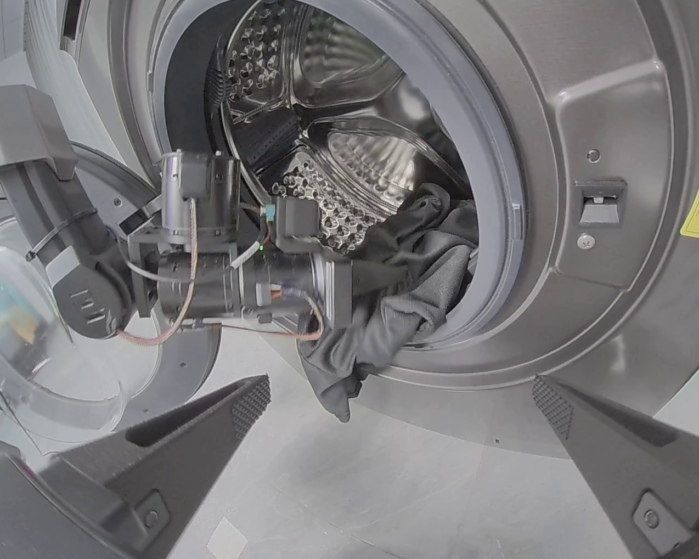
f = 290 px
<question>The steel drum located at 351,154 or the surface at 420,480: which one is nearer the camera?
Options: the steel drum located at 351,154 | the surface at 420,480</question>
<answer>the surface at 420,480</answer>
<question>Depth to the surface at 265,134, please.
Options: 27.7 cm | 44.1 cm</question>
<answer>44.1 cm</answer>
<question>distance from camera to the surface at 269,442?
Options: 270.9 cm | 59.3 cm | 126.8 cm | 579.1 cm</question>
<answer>59.3 cm</answer>
